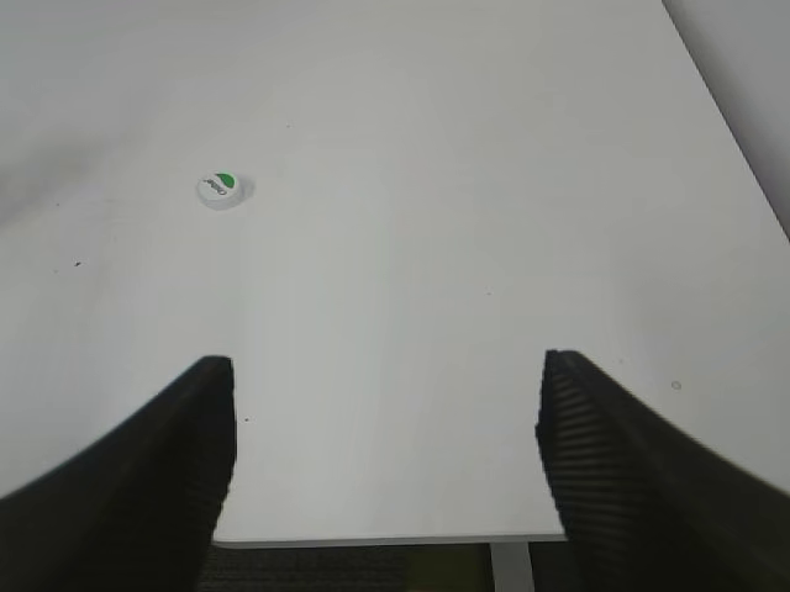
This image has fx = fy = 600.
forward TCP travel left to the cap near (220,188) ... 342 mm
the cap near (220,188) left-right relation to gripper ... left
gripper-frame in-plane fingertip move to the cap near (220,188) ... left 121 mm; down 56 mm
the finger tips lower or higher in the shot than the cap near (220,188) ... lower
